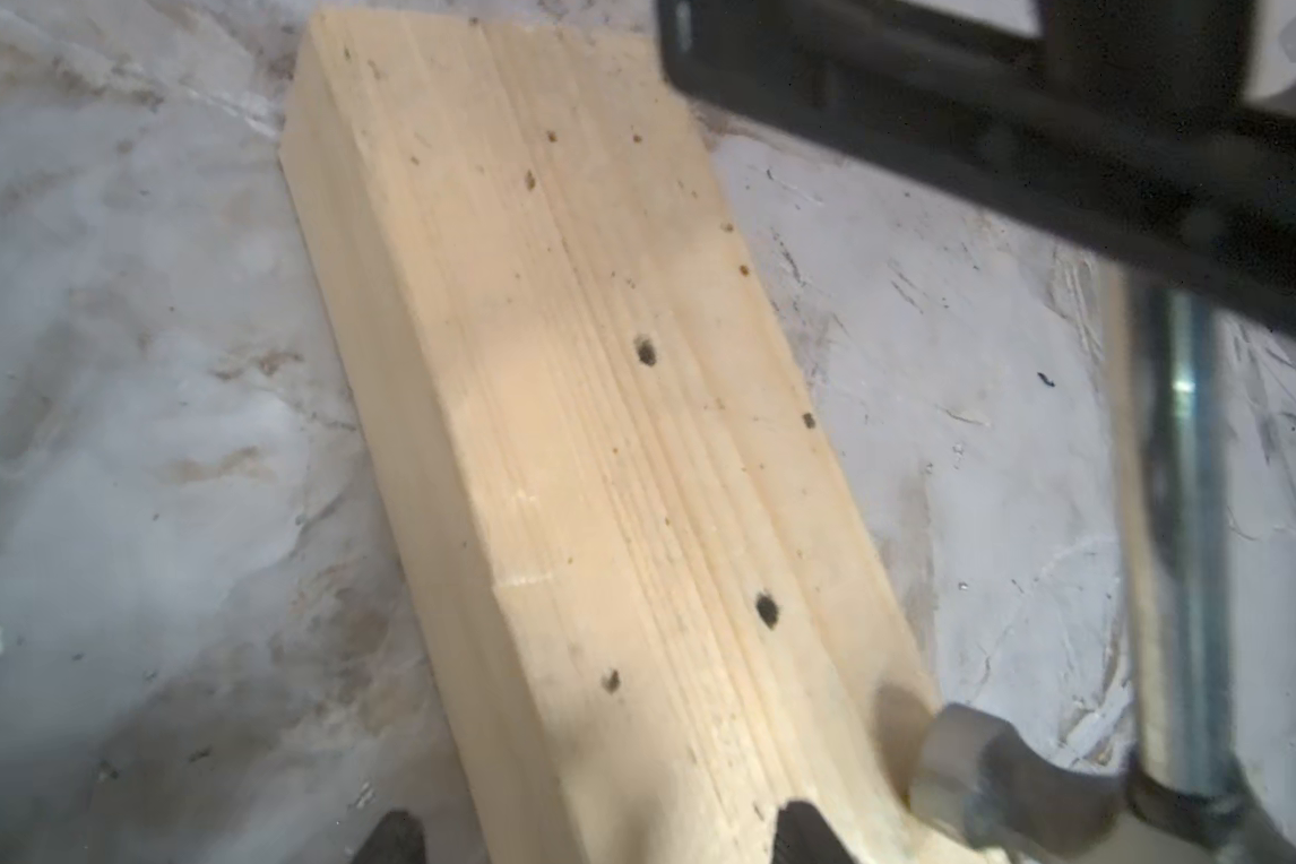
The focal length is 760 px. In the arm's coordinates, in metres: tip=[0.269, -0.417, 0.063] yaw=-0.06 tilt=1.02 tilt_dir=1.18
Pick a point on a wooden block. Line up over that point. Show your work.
Wooden block: pixel (675, 663)
Going straight down, the gripper lands at: (562, 844)
Error right in the picture ≈ 0.018 m
Error up in the picture ≈ 0.023 m
Picture right, in the arm's axes = (cos(yaw), sin(yaw)) = (cos(-0.06), sin(-0.06)) = (0.998, -0.060)
Picture up, in the arm's axes = (-sin(yaw), cos(yaw)) = (0.060, 0.998)
Move = error right · picture right + error up · picture up = 0.018 · (0.998, -0.060) + 0.023 · (0.060, 0.998) = (0.019, 0.022) m
Goal = tip + move = (0.269, -0.417) + (0.019, 0.022) = (0.288, -0.395) m
Length of the move = √(0.019² + 0.022²) = 0.029 m
Lined up to begin with (within 0.02 m)? 0.029 ≥ 0.02, so no
